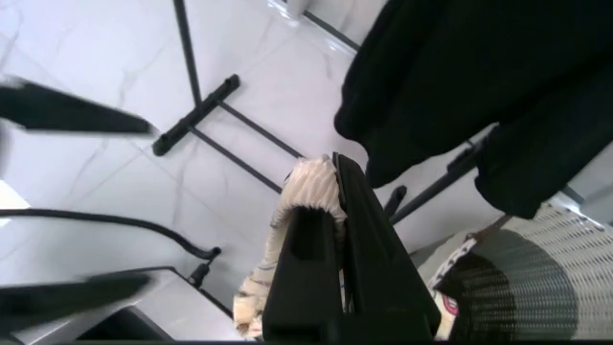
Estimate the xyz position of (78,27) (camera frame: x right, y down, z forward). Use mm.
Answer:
(-834, -538, 1131)

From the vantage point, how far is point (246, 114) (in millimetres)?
1101

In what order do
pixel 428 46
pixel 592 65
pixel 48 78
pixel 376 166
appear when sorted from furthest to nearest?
pixel 48 78 → pixel 376 166 → pixel 428 46 → pixel 592 65

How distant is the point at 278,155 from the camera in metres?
1.050

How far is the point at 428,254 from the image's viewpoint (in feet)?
2.200

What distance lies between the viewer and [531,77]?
0.943ft

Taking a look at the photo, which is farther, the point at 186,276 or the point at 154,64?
the point at 154,64

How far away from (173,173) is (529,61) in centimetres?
91.7

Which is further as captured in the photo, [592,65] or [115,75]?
[115,75]

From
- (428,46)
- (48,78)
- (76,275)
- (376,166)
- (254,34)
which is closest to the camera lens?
(428,46)

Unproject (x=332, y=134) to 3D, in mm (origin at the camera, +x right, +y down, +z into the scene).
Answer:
(104, -140, 1127)

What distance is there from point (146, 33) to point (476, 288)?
1.444 m

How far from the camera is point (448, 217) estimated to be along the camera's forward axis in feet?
3.489

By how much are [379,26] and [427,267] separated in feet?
1.469

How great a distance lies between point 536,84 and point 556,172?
8.4cm

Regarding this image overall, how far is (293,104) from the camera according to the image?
3.785ft

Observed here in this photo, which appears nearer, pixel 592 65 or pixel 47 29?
pixel 592 65

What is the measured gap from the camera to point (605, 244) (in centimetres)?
61.6

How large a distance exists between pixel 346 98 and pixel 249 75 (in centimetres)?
59.4

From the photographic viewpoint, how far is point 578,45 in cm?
24.8

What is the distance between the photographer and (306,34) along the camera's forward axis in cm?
132.6

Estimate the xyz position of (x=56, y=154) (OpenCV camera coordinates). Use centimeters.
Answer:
(-73.9, -5.5, 91.3)

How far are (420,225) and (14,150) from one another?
4.137 ft
